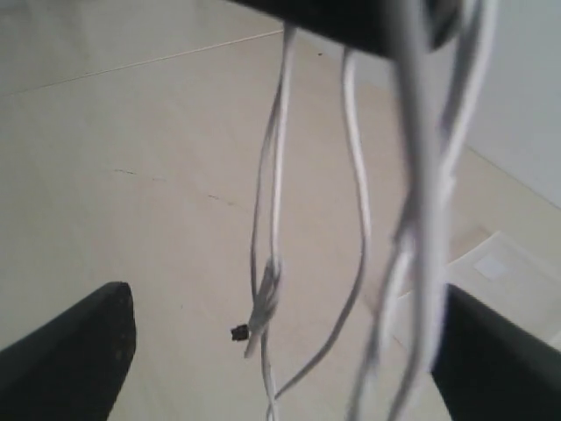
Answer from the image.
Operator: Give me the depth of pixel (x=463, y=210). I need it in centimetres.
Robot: 53 centimetres or so.
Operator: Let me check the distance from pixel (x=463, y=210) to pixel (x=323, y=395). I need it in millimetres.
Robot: Best guess: 293 millimetres.
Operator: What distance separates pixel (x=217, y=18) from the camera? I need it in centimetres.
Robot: Looks like 91 centimetres.
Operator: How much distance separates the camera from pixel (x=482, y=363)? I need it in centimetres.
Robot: Approximately 8 centimetres.
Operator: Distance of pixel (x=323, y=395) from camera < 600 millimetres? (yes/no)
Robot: yes
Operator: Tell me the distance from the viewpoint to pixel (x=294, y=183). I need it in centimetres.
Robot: Pixel (x=294, y=183) sits about 56 centimetres away.
